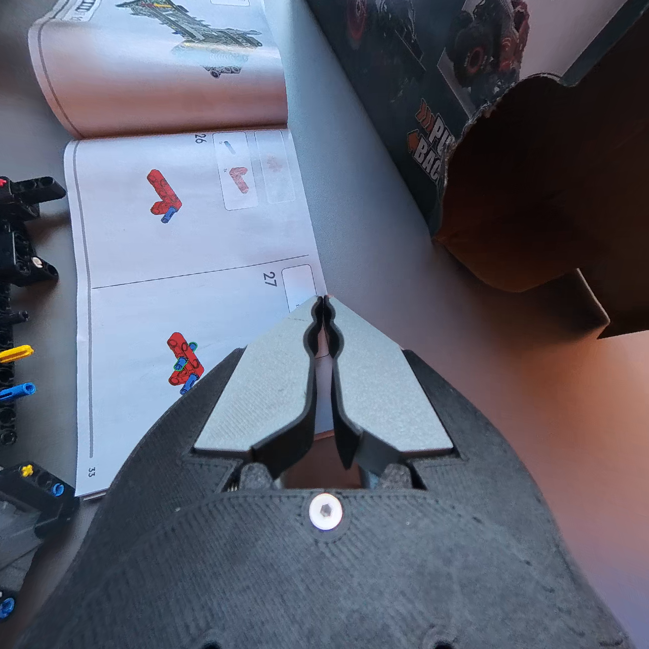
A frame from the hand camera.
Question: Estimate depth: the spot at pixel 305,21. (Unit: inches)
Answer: 8.3 in

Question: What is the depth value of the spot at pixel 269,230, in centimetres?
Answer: 16.1 cm

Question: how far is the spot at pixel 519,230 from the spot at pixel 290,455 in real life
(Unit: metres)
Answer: 0.195 m

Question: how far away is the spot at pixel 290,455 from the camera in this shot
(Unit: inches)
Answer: 2.8 in

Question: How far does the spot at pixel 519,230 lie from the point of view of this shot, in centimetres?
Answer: 17.6 cm

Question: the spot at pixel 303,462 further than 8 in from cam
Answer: no

